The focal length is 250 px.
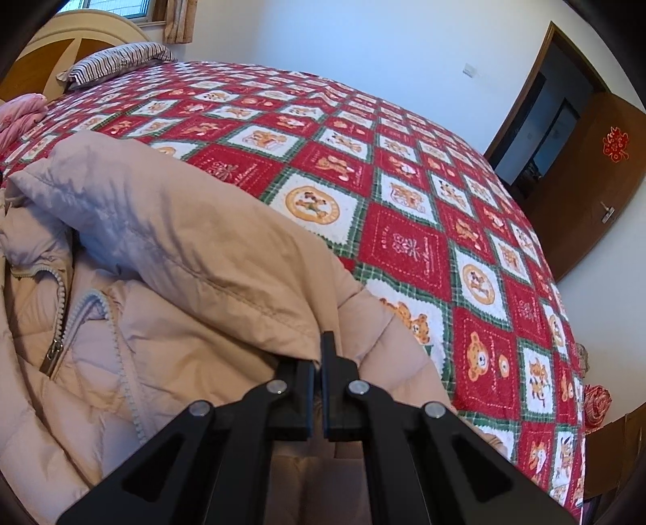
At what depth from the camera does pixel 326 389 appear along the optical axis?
0.260 ft

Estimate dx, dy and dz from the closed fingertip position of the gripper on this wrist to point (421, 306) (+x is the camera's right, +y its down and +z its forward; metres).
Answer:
(0.084, -0.011, 0.056)

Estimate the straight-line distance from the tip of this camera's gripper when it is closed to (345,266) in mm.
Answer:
78

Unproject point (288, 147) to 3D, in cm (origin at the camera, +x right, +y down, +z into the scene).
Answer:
(-3.4, -16.0, 28.1)

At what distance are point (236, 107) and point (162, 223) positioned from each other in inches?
15.66

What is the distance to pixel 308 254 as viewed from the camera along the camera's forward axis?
11.6cm

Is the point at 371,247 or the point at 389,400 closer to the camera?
the point at 389,400

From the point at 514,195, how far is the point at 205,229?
4152 mm

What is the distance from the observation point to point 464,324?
0.185 meters

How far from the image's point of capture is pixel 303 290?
0.110 meters

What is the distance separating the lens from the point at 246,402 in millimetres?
68

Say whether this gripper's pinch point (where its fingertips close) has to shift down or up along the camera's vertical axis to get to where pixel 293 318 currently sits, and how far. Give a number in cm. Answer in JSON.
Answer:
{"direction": "up", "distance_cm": 1.9}

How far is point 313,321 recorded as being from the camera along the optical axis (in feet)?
0.345

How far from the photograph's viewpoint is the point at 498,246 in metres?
0.292

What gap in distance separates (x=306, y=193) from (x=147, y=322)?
183 mm

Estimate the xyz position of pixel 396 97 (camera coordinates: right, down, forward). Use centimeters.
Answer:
(58.0, -128.0, 137.9)

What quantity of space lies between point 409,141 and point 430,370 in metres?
0.497

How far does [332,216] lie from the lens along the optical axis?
221 millimetres

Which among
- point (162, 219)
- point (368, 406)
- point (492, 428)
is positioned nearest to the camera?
point (368, 406)

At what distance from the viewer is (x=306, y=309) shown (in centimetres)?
10.6

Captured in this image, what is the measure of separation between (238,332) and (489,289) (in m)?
0.256

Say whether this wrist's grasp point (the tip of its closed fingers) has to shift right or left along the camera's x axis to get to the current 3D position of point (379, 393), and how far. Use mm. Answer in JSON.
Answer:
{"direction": "right", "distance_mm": 20}

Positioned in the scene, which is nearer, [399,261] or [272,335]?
[272,335]

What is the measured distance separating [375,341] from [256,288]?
0.075m

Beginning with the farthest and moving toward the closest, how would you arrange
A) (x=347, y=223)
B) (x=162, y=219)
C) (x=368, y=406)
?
(x=347, y=223)
(x=162, y=219)
(x=368, y=406)

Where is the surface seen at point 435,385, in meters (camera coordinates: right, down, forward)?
(0.071, 0.065, 0.124)
